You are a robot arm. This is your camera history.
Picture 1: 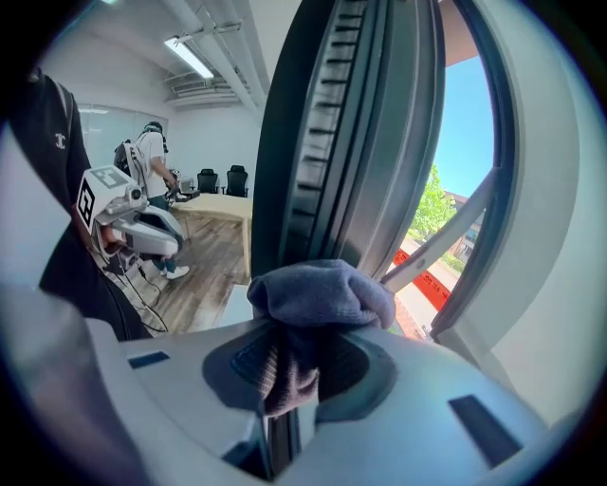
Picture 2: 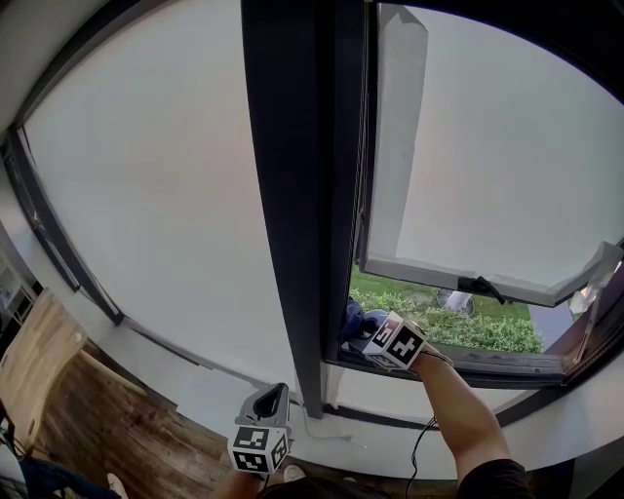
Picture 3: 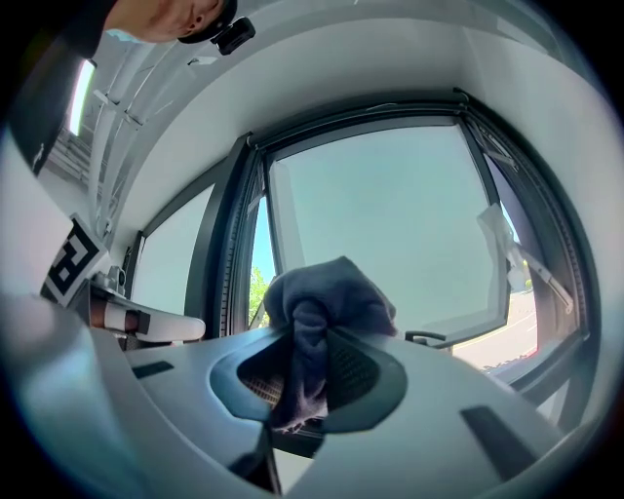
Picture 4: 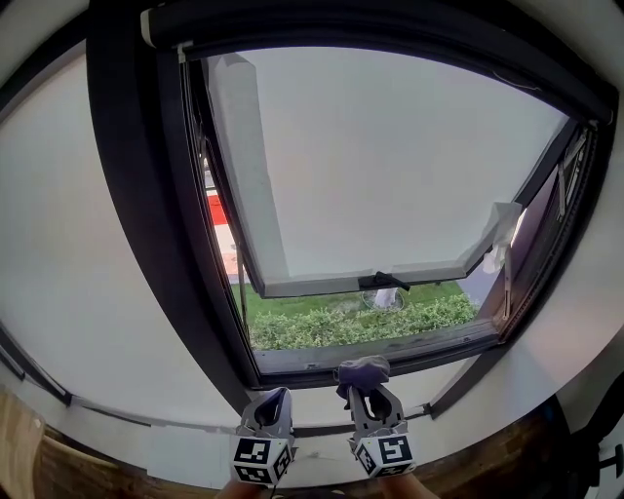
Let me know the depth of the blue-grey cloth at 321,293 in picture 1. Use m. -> 0.09
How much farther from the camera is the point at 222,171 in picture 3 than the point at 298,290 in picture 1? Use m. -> 0.31
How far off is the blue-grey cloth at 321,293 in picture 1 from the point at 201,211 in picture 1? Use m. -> 1.50
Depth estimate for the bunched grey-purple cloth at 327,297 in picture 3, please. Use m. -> 0.10
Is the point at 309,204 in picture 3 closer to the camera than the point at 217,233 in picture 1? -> Yes
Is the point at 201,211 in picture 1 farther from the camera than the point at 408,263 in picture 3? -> Yes
